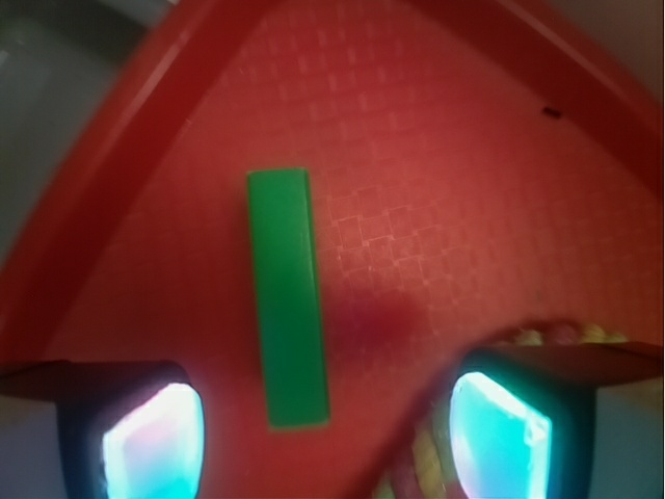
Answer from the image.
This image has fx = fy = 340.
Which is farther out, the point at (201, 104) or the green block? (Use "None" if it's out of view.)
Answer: point at (201, 104)
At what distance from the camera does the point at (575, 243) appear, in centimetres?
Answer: 11.1
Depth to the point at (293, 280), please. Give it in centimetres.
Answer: 7.8
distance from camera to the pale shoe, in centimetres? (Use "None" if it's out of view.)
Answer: None
